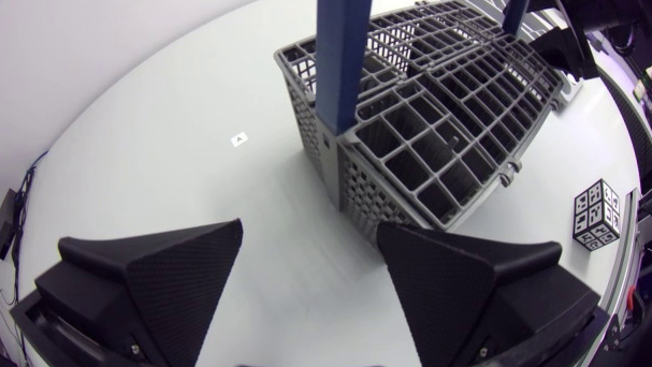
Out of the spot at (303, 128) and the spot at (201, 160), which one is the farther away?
The spot at (201, 160).

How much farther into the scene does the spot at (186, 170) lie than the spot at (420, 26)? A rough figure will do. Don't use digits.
Eighty-five millimetres.

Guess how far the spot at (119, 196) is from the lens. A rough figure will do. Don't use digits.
Two hundred thirty-five millimetres.

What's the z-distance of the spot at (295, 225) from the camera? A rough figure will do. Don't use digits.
Two hundred fifteen millimetres.

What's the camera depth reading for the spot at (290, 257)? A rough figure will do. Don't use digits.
Two hundred three millimetres.

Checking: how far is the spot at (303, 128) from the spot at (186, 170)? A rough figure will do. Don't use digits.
One hundred fifty-two millimetres.

